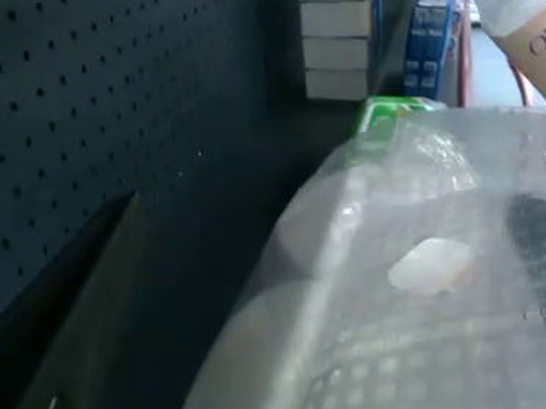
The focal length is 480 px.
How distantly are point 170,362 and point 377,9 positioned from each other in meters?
0.566

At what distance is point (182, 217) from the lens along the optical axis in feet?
1.729

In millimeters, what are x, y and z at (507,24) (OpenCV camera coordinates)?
(243, -186, 495)

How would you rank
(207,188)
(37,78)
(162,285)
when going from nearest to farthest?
(37,78)
(162,285)
(207,188)

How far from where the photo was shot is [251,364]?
4.13 inches

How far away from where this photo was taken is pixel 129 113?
0.444m

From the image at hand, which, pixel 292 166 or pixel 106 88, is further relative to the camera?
pixel 292 166

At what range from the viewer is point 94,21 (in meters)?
0.390

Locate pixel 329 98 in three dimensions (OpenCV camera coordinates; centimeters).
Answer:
(9.3, -16.8, 77.8)

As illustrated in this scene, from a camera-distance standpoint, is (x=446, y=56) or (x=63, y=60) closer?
(x=63, y=60)

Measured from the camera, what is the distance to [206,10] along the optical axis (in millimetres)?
554

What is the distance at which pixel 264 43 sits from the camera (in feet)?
2.312

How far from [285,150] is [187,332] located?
0.314 meters

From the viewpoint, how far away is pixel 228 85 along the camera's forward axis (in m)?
0.613

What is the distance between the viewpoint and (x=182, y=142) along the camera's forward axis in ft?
1.732

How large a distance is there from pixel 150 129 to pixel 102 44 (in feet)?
0.305

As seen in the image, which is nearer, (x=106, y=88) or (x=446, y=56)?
(x=106, y=88)

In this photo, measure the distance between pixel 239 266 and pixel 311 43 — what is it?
0.379 meters

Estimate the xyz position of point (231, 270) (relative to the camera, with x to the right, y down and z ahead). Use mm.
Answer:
(-38, 63, 455)

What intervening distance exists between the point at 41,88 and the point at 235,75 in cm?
31.7

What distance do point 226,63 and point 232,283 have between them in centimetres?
30.0

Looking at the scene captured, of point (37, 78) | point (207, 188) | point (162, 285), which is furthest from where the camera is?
point (207, 188)

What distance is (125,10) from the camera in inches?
16.71
